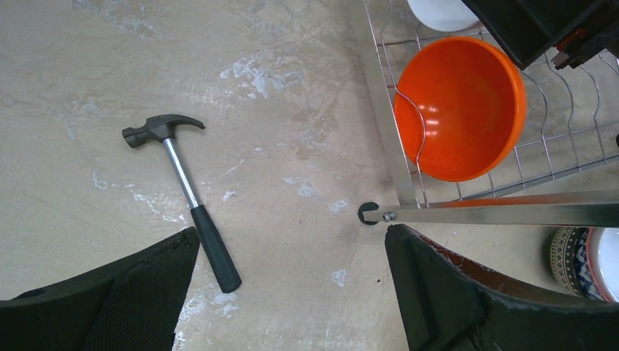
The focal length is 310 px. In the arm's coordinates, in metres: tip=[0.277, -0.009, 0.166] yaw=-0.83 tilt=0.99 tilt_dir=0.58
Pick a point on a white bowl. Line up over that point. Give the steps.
White bowl: pixel (445, 14)
Spot straight below the gripper: (267, 226)
Offset right in the image: about 0.140 m
Offset up in the image: about 0.180 m
Image right, in the arm's axes = (cos(yaw), sin(yaw)) = (cos(-0.83), sin(-0.83)) = (0.675, -0.738)
Image up, in the arm's axes = (-sin(yaw), cos(yaw)) = (0.738, 0.675)
Move = offset right * image right + offset up * image up = 0.140 * (0.675, -0.738) + 0.180 * (0.738, 0.675) = (0.227, 0.018) m
Goal = tip + move = (0.277, -0.009) + (0.227, 0.018) = (0.504, 0.009) m
Distance to move = sqrt(0.227^2 + 0.018^2) = 0.228 m
Already lined up (within 0.02 m)? 0.228 >= 0.02, so no
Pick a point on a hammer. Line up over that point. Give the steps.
Hammer: pixel (158, 129)
Spot straight below the gripper: (267, 226)
Offset right in the image: about -0.097 m
Offset up in the image: about 0.082 m
Image right, in the arm's axes = (cos(yaw), sin(yaw)) = (cos(-0.83), sin(-0.83)) = (0.675, -0.738)
Image up, in the arm's axes = (-sin(yaw), cos(yaw)) = (0.738, 0.675)
Move = offset right * image right + offset up * image up = -0.097 * (0.675, -0.738) + 0.082 * (0.738, 0.675) = (-0.005, 0.127) m
Goal = tip + move = (0.277, -0.009) + (-0.005, 0.127) = (0.272, 0.118) m
Distance to move = sqrt((-0.005)^2 + 0.127^2) = 0.127 m
Already lined up (within 0.02 m)? 0.127 >= 0.02, so no
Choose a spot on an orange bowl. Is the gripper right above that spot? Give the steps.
Orange bowl: pixel (460, 80)
Spot straight below the gripper: (267, 226)
Offset right in the image: about 0.146 m
Offset up in the image: about 0.118 m
Image right, in the arm's axes = (cos(yaw), sin(yaw)) = (cos(-0.83), sin(-0.83)) = (0.675, -0.738)
Image up, in the arm's axes = (-sin(yaw), cos(yaw)) = (0.738, 0.675)
Move = offset right * image right + offset up * image up = 0.146 * (0.675, -0.738) + 0.118 * (0.738, 0.675) = (0.186, -0.028) m
Goal = tip + move = (0.277, -0.009) + (0.186, -0.028) = (0.463, -0.037) m
Distance to move = sqrt(0.186^2 + (-0.028)^2) = 0.188 m
Lined up (within 0.02 m)? 0.188 >= 0.02, so no
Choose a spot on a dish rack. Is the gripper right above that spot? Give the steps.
Dish rack: pixel (568, 142)
Spot straight below the gripper: (267, 226)
Offset right in the image: about 0.376 m
Offset up in the image: about 0.103 m
Image right, in the arm's axes = (cos(yaw), sin(yaw)) = (cos(-0.83), sin(-0.83)) = (0.675, -0.738)
Image up, in the arm's axes = (-sin(yaw), cos(yaw)) = (0.738, 0.675)
Move = offset right * image right + offset up * image up = 0.376 * (0.675, -0.738) + 0.103 * (0.738, 0.675) = (0.330, -0.208) m
Goal = tip + move = (0.277, -0.009) + (0.330, -0.208) = (0.607, -0.217) m
Distance to move = sqrt(0.330^2 + (-0.208)^2) = 0.390 m
Lined up (within 0.02 m)? 0.390 >= 0.02, so no
